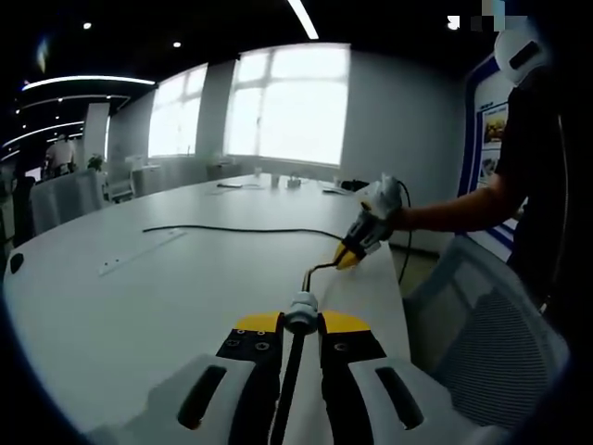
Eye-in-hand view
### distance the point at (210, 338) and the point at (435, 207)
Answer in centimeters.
47.1 cm

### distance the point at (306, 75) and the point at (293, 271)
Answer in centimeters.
266.3 cm

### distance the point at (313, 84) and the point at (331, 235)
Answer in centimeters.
237.3 cm

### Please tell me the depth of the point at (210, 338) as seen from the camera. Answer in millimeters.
212 mm

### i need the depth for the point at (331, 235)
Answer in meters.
0.612 m

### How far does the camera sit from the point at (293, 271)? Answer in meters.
0.403 m

